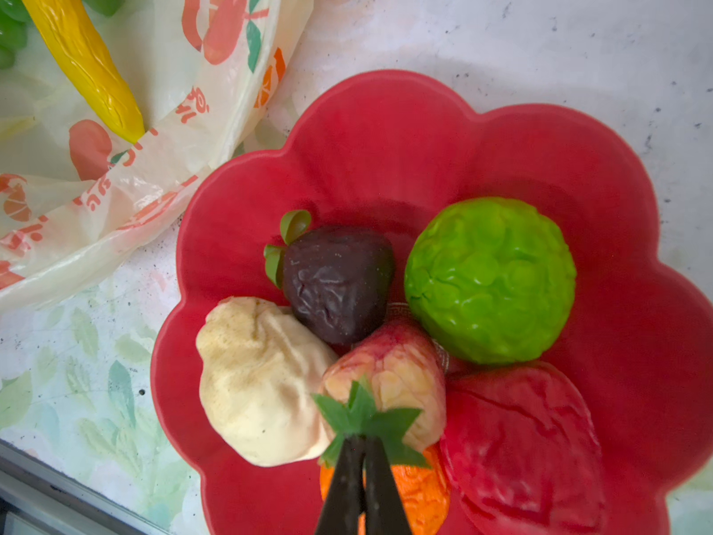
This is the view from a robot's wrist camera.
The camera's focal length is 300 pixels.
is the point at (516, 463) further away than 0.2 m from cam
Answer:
Nope
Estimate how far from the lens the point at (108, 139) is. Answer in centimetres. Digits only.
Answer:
21.2
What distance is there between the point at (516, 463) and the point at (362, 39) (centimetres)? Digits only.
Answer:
21.9
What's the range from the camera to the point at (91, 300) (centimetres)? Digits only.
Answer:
23.0
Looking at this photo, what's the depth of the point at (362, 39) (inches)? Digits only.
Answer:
7.3
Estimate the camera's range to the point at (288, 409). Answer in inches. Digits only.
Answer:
4.9
